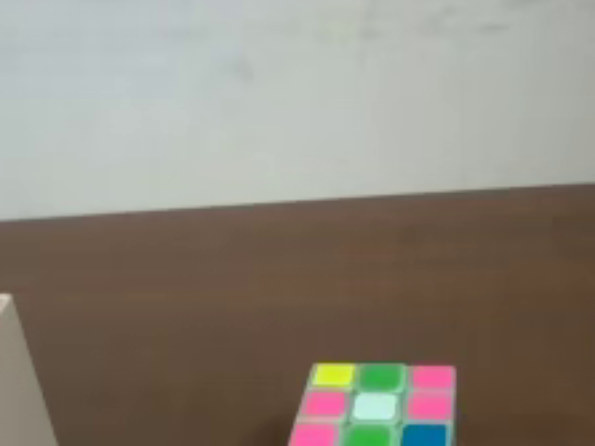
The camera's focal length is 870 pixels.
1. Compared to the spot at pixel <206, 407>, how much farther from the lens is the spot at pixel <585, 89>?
approx. 0.176 meters
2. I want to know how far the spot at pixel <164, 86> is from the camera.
approx. 0.609 meters
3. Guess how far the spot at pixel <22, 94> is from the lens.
approx. 0.616 meters
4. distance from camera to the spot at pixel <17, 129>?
approx. 0.627 meters
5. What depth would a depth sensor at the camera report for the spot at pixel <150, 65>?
approx. 0.604 meters
